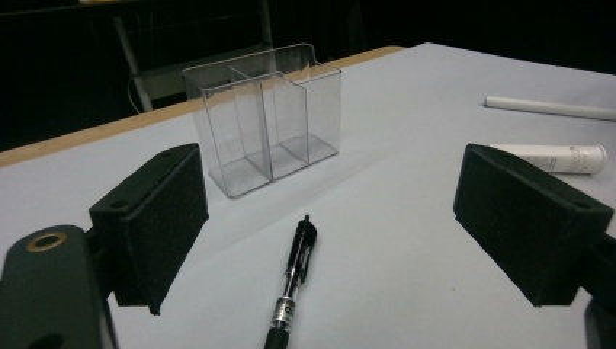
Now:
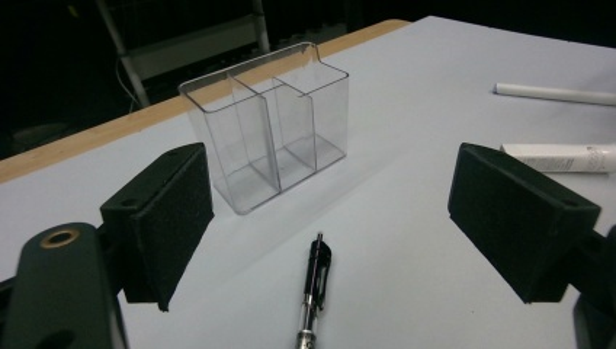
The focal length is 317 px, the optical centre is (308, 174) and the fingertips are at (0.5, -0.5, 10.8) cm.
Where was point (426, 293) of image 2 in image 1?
[409, 271]
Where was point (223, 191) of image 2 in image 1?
[217, 178]
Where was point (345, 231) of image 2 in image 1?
[332, 217]
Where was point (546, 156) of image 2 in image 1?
[531, 154]
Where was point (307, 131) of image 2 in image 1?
[301, 131]
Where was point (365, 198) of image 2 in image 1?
[354, 189]
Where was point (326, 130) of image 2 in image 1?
[319, 129]
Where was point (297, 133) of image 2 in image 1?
[291, 133]
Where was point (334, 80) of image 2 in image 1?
[327, 75]
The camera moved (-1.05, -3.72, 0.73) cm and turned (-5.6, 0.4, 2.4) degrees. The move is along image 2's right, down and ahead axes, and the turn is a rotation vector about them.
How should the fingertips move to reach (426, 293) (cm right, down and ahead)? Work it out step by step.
In image 1: (409, 271)
Lens distortion: small
Without the rotation = (409, 271) rotated by (5.6, -0.4, -2.4) degrees = (407, 234)
Parallax in y = 234 − 293 = -59 px
Pixels from centre = 234 − 174 = 60 px
Depth = (focal length × move down − pixels from centre × move ahead) / parallax = (317 × (-3.72) − 60 × 0.73) / (-59) = (-1179.24 − 43.8) / (-59) = -1223.04 / (-59) = 20.7 cm
Right of the camera = (x − centre x) × depth / focal length = (426 − 308) × 20.7 / 317 = 7.7 cm
Down from the camera = (y − centre y) × depth / focal length = (293 − 174) × 20.7 / 317 = 7.8 cm
From the fingertips = (right, down, depth) − fingertips = (7.7, 7.8, 20.7) − (0.5, -0.5, 10.8) = (7.2, 8.3, 9.9) cm
Between the fingers? no
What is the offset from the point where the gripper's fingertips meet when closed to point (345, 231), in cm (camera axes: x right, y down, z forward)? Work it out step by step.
In image 1: (332, 217)
Lens distortion: small
Without the rotation = (332, 217) rotated by (5.6, -0.4, -2.4) degrees = (331, 185)
Parallax in y = 185 − 231 = -46 px
Pixels from centre = 185 − 174 = 11 px
Depth = (focal length × move down − pixels from centre × move ahead) / parallax = (317 × (-3.72) − 11 × 0.73) / (-46) = (-1179.24 − 8.03) / (-46) = -1187.27 / (-46) = 25.8 cm
Right of the camera = (x − centre x) × depth / focal length = (345 − 308) × 25.8 / 317 = 3.0 cm
Down from the camera = (y − centre y) × depth / focal length = (231 − 174) × 25.8 / 317 = 4.6 cm
From the fingertips = (right, down, depth) − fingertips = (3.0, 4.6, 25.8) − (0.5, -0.5, 10.8) = (2.5, 5.1, 15.0) cm
Between the fingers? no
